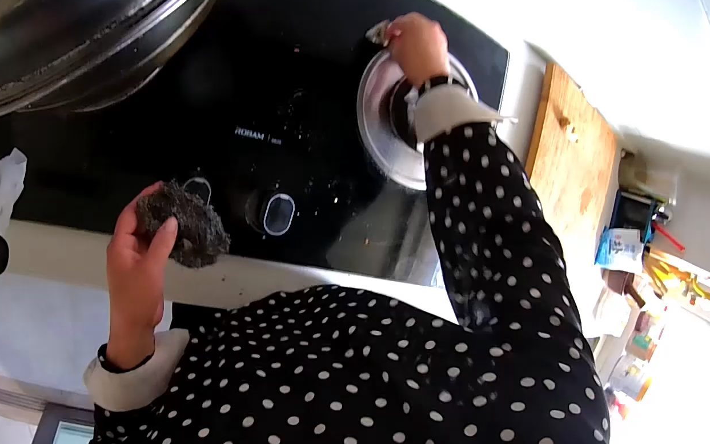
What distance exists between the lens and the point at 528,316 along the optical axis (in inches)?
9.63

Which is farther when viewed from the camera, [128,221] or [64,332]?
[64,332]

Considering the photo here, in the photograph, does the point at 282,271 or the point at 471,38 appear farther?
the point at 471,38

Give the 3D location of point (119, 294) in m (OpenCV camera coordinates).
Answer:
(-0.198, 0.057, 0.243)

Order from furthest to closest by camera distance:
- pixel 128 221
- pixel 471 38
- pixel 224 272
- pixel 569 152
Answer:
pixel 569 152 > pixel 471 38 > pixel 224 272 > pixel 128 221

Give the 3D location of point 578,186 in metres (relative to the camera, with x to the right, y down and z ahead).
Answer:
(0.497, -0.093, 0.660)

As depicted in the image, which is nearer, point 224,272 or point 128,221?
point 128,221

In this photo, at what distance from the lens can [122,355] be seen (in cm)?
24.1

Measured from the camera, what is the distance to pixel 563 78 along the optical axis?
57.5 cm

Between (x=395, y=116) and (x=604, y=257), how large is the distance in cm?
79.8

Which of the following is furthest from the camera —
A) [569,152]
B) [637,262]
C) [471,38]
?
[637,262]

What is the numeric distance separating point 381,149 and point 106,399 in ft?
1.493

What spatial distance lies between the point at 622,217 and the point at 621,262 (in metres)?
0.139

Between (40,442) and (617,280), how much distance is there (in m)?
2.213

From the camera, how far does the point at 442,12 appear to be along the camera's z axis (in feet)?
1.556

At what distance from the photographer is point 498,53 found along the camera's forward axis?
527 millimetres

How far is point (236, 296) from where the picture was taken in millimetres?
437

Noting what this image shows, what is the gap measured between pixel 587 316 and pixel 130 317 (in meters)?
1.214

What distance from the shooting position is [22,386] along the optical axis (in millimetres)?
862

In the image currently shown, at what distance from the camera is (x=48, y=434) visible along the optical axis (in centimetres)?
81.5

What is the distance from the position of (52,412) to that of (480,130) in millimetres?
1817

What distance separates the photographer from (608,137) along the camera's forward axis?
2.265ft

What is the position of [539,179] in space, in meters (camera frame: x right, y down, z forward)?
(0.346, -0.089, 0.591)
